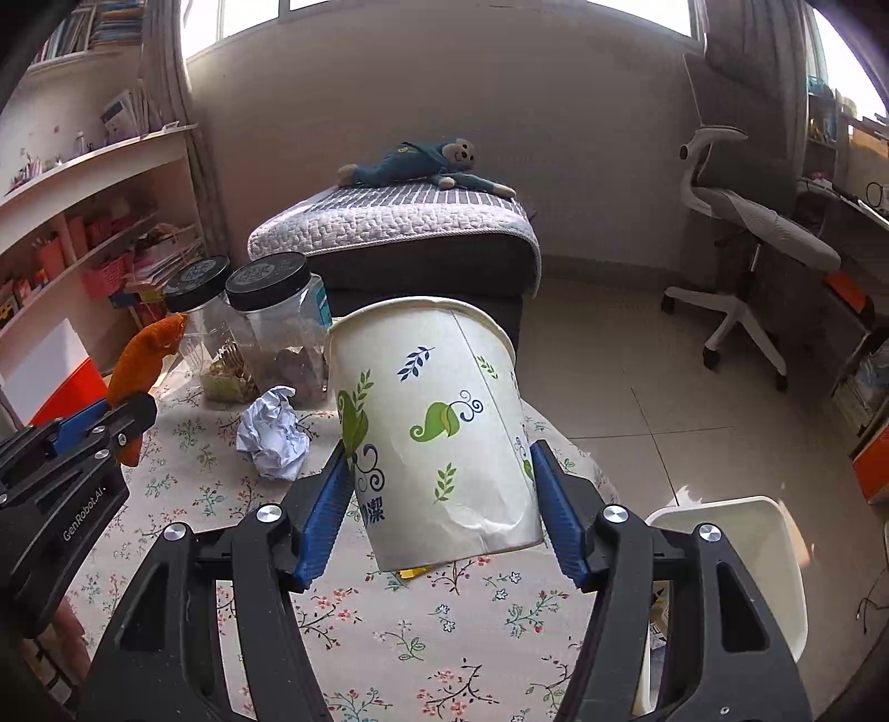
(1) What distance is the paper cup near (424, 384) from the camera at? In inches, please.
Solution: 3.8
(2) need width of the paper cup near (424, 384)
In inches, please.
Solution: 2.2
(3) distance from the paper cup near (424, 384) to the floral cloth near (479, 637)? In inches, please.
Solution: 8.4
